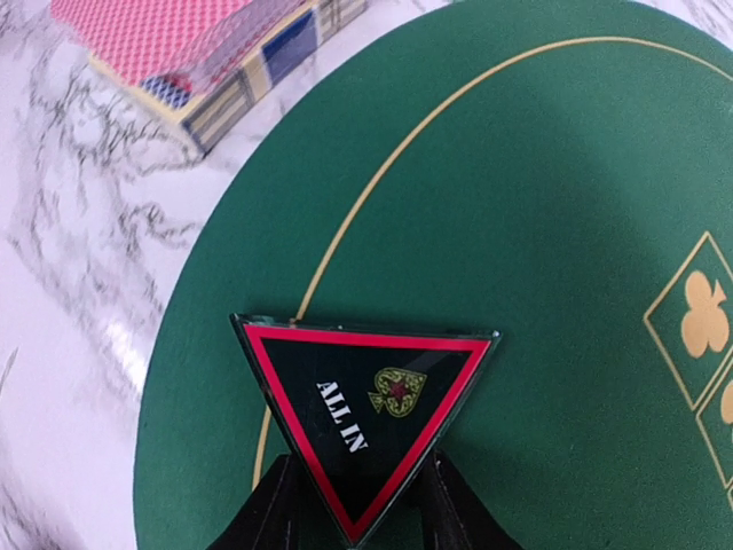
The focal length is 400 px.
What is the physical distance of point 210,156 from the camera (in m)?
0.12

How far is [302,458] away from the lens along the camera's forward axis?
0.288 feet

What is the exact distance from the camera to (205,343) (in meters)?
0.10

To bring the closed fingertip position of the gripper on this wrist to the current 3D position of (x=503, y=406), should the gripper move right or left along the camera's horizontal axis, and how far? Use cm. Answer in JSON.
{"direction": "right", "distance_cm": 3.9}

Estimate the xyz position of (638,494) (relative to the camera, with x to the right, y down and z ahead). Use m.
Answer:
(0.092, 0.073, 0.092)

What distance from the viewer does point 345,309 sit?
0.10 metres

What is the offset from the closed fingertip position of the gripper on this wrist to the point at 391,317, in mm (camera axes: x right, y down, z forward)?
(8, -40, 11)

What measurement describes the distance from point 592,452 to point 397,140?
11.3 centimetres

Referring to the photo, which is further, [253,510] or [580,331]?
[580,331]

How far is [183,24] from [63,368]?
0.365ft

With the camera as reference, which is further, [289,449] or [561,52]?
[561,52]

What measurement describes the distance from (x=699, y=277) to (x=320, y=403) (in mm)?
140

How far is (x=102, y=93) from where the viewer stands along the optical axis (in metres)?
0.12

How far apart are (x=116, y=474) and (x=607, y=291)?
0.534 feet

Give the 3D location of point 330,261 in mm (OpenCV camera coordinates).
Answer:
(-7, -3, 108)

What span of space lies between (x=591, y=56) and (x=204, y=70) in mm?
150

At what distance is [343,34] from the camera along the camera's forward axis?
130mm

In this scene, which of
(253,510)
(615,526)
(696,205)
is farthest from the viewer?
(696,205)

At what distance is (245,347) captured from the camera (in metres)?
0.09

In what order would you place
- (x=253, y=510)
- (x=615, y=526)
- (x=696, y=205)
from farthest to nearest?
(x=696, y=205) → (x=615, y=526) → (x=253, y=510)

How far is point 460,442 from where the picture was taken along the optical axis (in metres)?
0.10

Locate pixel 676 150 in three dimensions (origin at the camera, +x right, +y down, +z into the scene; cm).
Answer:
(13.2, -5.0, 12.1)

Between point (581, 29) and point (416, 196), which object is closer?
point (416, 196)

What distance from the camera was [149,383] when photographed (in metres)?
0.10

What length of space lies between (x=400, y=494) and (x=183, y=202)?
0.10 metres

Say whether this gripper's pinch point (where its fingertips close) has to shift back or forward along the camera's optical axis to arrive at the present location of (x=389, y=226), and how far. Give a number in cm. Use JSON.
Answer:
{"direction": "forward", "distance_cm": 1.7}

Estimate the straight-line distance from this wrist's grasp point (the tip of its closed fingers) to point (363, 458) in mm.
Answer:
10
